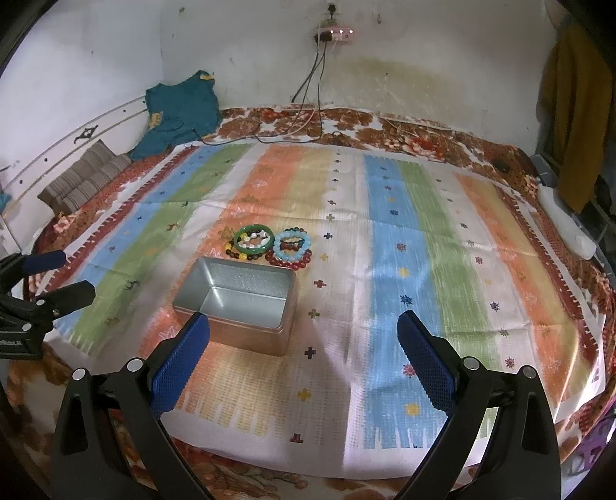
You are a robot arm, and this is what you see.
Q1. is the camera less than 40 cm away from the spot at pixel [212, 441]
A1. yes

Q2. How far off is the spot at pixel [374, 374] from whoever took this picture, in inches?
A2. 10 in

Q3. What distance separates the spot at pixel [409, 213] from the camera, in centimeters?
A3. 50 cm

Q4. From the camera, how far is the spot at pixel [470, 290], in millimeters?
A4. 352 mm

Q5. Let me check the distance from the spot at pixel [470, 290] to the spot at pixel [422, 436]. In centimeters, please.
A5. 27 cm

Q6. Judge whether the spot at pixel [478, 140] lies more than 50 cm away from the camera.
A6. yes

